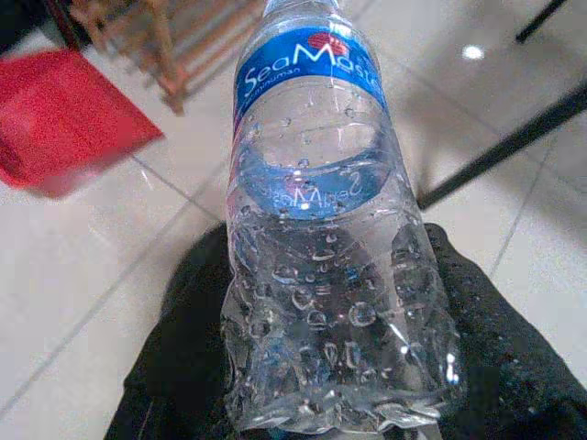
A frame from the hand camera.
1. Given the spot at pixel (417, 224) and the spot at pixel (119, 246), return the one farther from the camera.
the spot at pixel (119, 246)
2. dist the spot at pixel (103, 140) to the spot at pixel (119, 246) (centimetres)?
18.0 centimeters
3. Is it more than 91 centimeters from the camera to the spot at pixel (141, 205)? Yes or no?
no
